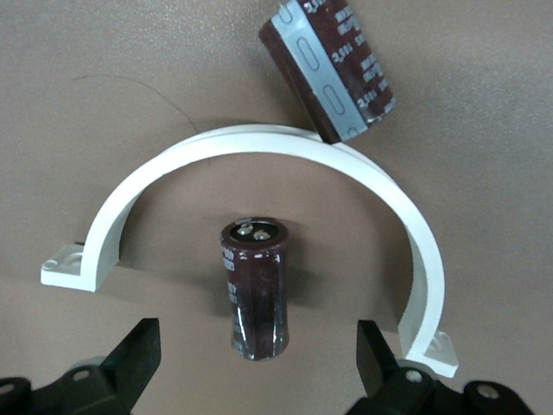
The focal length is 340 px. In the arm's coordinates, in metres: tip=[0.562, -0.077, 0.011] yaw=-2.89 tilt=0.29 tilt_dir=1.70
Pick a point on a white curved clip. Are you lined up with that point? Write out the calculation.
White curved clip: at (79, 267)
Where the gripper would land: (258, 337)
Gap right in the image ≈ -0.080 m
Gap up in the image ≈ 0.040 m
Image right, in the arm's axes = (cos(yaw), sin(yaw)) = (cos(-2.89), sin(-2.89)) = (-0.969, -0.249)
Image up, in the arm's axes = (-sin(yaw), cos(yaw)) = (0.249, -0.969)
Move = gap right × image right + gap up × image up = -0.080 × (-0.969, -0.249) + 0.040 × (0.249, -0.969) = (0.087, -0.019) m
Target = tip + move = (0.562, -0.077) + (0.087, -0.019) = (0.649, -0.096) m
Distance to move = √(0.087² + (-0.019)²) = 0.089 m
Lined up (within 0.02 m)? 0.089 ≥ 0.02, so no
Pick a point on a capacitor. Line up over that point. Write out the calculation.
Capacitor: at (254, 242)
Where the gripper would land: (258, 337)
Gap right in the image ≈ 0.002 m
Gap up in the image ≈ 0.054 m
Image right, in the arm's axes = (cos(yaw), sin(yaw)) = (cos(-2.89), sin(-2.89)) = (-0.969, -0.249)
Image up, in the arm's axes = (-sin(yaw), cos(yaw)) = (0.249, -0.969)
Move = gap right × image right + gap up × image up = 0.002 × (-0.969, -0.249) + 0.054 × (0.249, -0.969) = (0.012, -0.053) m
Target = tip + move = (0.562, -0.077) + (0.012, -0.053) = (0.574, -0.130) m
Distance to move = √(0.012² + (-0.053)²) = 0.054 m
Already lined up (within 0.02 m)? 0.054 ≥ 0.02, so no
